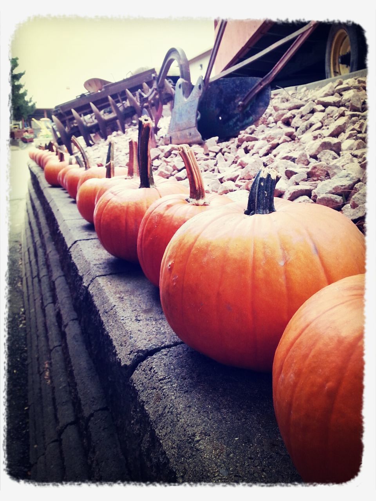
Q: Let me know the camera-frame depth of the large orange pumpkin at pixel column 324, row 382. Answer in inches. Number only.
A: 17.2
